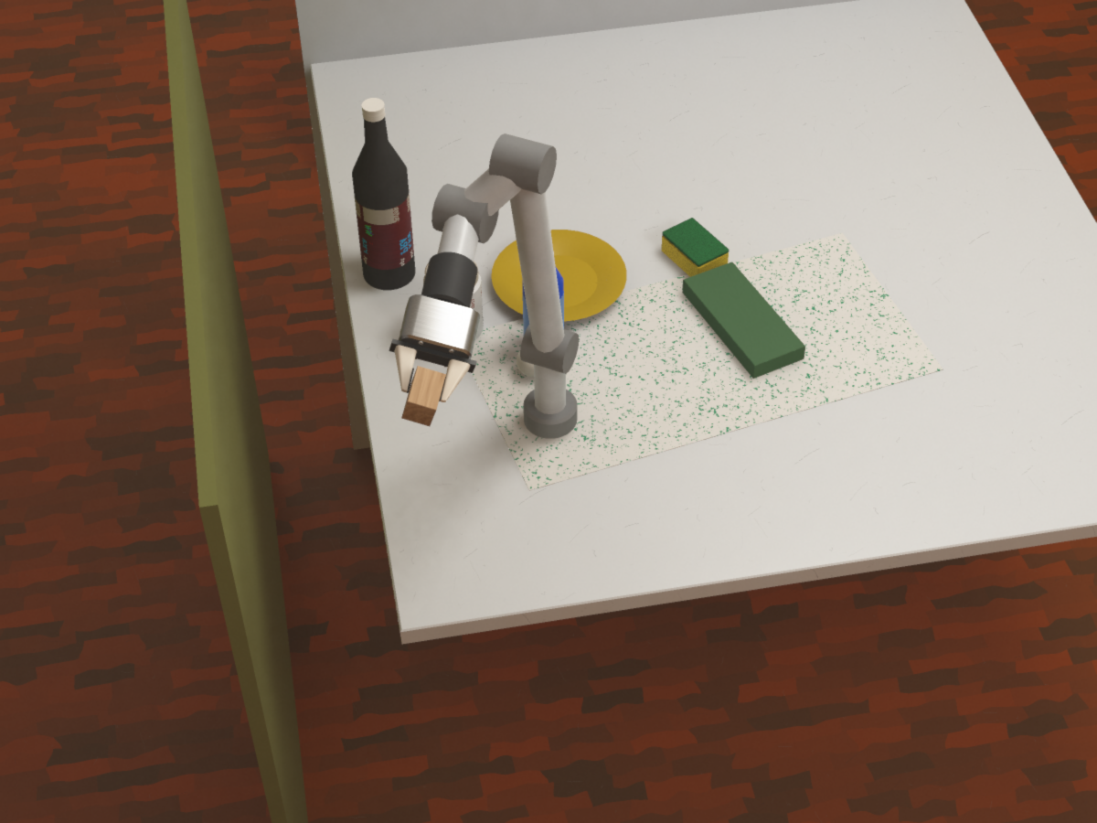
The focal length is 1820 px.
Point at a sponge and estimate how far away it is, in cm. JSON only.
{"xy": [693, 248], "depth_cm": 261.0}
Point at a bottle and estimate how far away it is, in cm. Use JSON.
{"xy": [382, 206], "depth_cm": 249.7}
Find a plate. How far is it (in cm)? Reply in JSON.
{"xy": [579, 268], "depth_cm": 263.3}
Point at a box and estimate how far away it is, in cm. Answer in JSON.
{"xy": [743, 320], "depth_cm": 252.4}
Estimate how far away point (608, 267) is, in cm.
262.3
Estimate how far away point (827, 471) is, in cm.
237.0
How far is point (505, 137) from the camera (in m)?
2.022
